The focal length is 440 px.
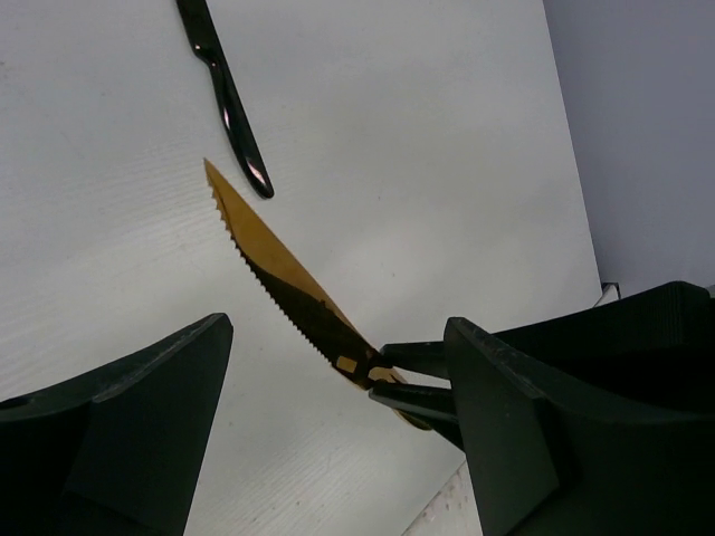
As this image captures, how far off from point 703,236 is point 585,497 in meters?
0.697

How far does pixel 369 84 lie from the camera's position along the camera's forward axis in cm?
36.8

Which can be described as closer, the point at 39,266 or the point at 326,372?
the point at 39,266

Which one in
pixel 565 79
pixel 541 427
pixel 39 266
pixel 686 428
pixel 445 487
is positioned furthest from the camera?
pixel 565 79

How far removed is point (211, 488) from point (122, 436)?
0.234 meters

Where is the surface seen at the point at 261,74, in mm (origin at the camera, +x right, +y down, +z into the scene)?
(-64, -141, 304)

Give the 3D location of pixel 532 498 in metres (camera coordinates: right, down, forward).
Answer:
(0.032, 0.040, 0.077)

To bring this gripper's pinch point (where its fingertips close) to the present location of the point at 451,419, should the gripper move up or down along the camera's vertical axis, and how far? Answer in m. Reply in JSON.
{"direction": "down", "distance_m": 0.040}

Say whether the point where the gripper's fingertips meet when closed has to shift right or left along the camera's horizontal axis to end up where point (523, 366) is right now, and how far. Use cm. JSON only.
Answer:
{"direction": "right", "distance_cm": 4.3}

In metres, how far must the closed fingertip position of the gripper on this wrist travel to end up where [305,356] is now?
0.186

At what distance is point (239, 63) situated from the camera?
0.962 ft

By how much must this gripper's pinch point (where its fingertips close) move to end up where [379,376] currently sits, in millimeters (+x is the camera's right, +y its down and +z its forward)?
(17, 26, 37)

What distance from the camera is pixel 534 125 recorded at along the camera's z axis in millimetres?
544

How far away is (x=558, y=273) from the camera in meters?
0.583

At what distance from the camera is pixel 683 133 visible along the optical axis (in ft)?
1.832

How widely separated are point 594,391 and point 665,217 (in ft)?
2.202

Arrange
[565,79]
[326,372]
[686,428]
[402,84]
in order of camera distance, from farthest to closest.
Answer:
1. [565,79]
2. [402,84]
3. [326,372]
4. [686,428]

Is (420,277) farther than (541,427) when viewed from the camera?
Yes

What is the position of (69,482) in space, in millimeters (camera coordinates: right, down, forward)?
(-44, 32, 66)

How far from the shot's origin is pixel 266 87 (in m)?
0.306

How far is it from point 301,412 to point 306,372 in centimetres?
3.0

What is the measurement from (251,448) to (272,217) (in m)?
0.162

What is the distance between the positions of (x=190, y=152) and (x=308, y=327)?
6.72 inches

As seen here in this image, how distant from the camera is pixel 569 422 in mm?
64

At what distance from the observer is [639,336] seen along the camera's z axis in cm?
13.6

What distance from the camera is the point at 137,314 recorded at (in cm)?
25.4

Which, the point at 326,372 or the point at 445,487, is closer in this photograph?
the point at 326,372
